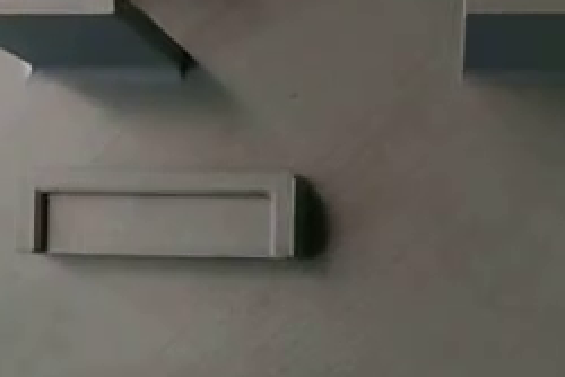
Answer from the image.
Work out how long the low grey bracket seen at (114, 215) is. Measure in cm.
Roughly 5.6 cm
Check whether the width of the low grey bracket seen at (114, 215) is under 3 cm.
Yes
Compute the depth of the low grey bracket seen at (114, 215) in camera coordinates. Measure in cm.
Roughly 18.3 cm
